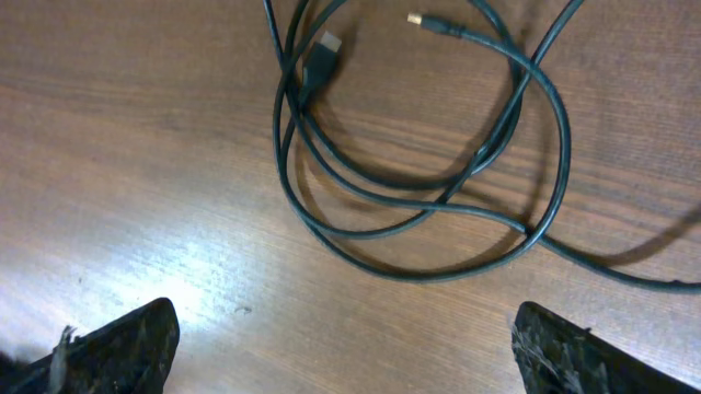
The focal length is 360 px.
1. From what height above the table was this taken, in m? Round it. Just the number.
0.24
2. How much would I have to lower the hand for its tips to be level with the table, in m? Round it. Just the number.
0.16
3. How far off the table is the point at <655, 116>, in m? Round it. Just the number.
0.00
